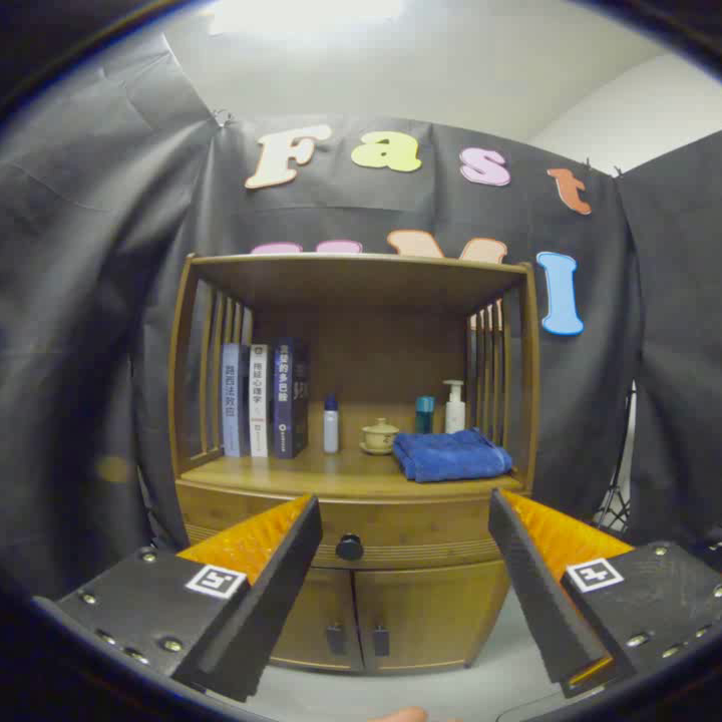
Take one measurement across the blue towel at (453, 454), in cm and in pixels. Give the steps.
Actual size ≈ 18.1 cm
Endpoints: (397, 458), (507, 452)
Size in pixels = √((507 − 397)² + (458 − 452)²) = 110 px
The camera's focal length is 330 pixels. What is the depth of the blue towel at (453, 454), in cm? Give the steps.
Distance from the camera = focal length × actual size / size in pixels = 330 × 18.1 / 110 = 54.3 cm
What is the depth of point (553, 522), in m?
0.11
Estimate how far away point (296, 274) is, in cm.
51.9
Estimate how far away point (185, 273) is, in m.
0.41
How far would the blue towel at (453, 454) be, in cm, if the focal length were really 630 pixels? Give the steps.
Distance from the camera = focal length × actual size / size in pixels = 630 × 18.1 / 110 = 103.7 cm
